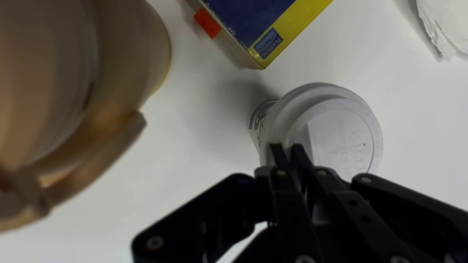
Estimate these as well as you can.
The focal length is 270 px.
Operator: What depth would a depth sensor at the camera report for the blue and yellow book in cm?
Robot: 23.5
